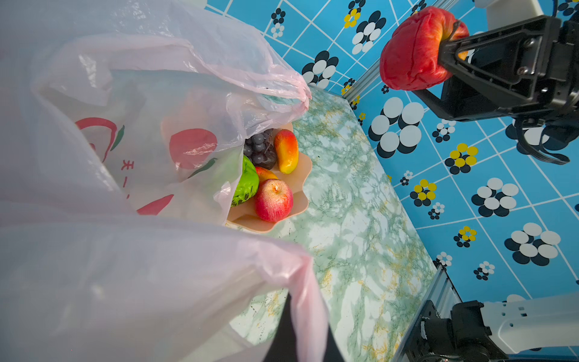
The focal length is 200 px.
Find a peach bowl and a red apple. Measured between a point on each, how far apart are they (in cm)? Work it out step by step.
Peach bowl: at (242, 216), depth ≈ 28.0 cm
Red apple: at (274, 196), depth ≈ 28.2 cm
Gap in the image plane ≈ 5.1 cm
Depth gap = 28.2 - 28.0 = 0.2 cm
Total distance = √(gap in the image plane² + depth gap²) = √(5.1² + 0.2²) = 5.1 cm
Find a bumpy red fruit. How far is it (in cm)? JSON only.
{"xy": [411, 71], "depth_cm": 18.6}
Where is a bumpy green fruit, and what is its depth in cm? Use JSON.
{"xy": [248, 185], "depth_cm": 26.2}
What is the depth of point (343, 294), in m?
0.395
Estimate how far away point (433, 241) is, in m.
0.742
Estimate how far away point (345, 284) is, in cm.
40.9
